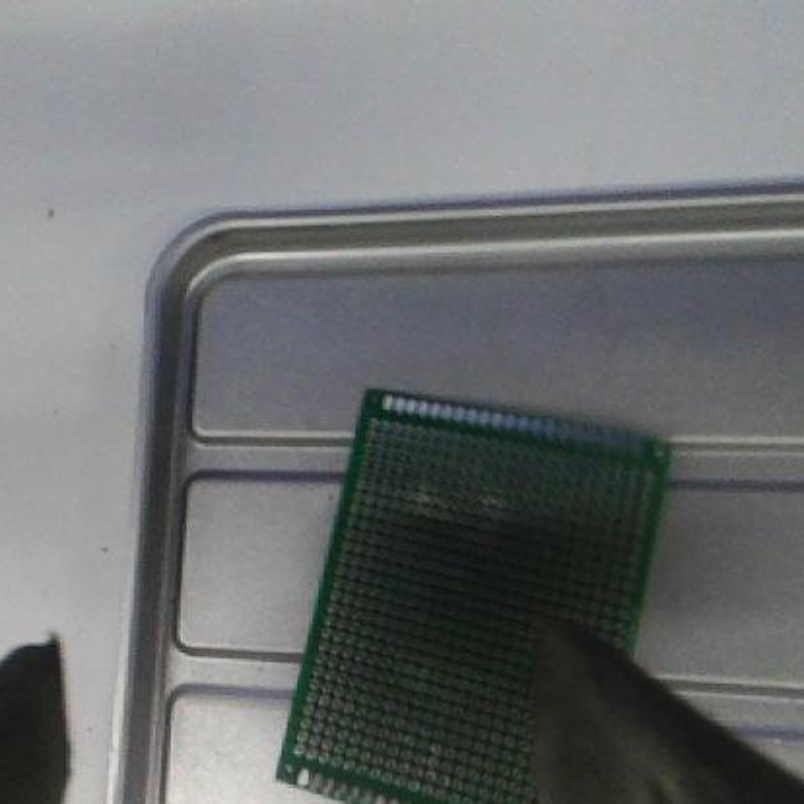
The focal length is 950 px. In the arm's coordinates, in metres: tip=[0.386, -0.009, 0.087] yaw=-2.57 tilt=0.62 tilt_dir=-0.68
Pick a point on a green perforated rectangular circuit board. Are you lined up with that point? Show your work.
Green perforated rectangular circuit board: at (482, 612)
Going straight down, the gripper lands at: (390, 690)
Error right in the picture ≈ 0.019 m
Error up in the picture ≈ 0.014 m
Picture right, in the arm's axes = (cos(yaw), sin(yaw)) = (cos(-2.57), sin(-2.57)) = (-0.841, -0.541)
Picture up, in the arm's axes = (-sin(yaw), cos(yaw)) = (0.541, -0.841)
Move = error right × picture right + error up × picture up = 0.019 × (-0.841, -0.541) + 0.014 × (0.541, -0.841) = (-0.008, -0.022) m
New position = tip + move = (0.386, -0.009) + (-0.008, -0.022) = (0.378, -0.031) m
Length of the move = √((-0.008)² + (-0.022)²) = 0.023 m
Lined up (within 0.02 m)? 0.023 ≥ 0.02, so no
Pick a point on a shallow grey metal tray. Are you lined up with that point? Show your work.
Shallow grey metal tray: at (175, 583)
Going straight down, the gripper lands at: (390, 690)
Error right in the picture ≈ -0.045 m
Error up in the picture ≈ 0.023 m
Picture right, in the arm's axes = (cos(yaw), sin(yaw)) = (cos(-2.57), sin(-2.57)) = (-0.841, -0.541)
Picture up, in the arm's axes = (-sin(yaw), cos(yaw)) = (0.541, -0.841)
Move = error right × picture right + error up × picture up = -0.045 × (-0.841, -0.541) + 0.023 × (0.541, -0.841) = (0.050, 0.005) m
New position = tip + move = (0.386, -0.009) + (0.050, 0.005) = (0.436, -0.004) m
Length of the move = √(0.050² + 0.005²) = 0.050 m
Lined up (within 0.02 m)? 0.050 ≥ 0.02, so no
